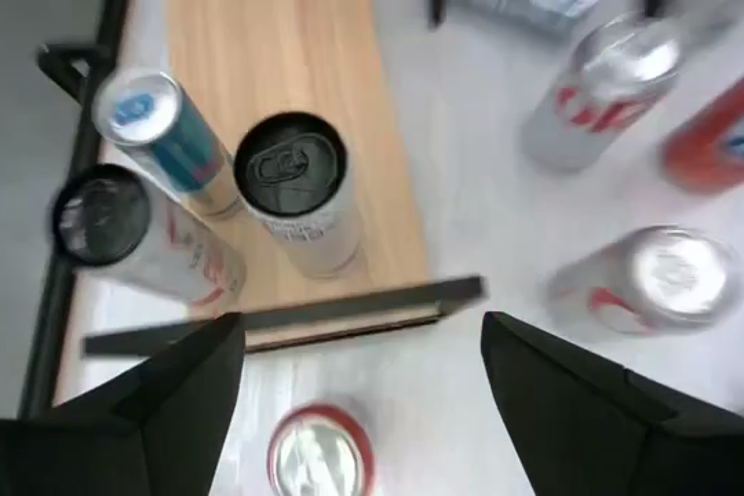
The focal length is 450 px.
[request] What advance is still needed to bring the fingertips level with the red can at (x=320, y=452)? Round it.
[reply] 4 inches.
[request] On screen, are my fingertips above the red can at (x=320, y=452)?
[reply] Yes.
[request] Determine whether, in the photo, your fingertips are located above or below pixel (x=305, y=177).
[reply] Below.
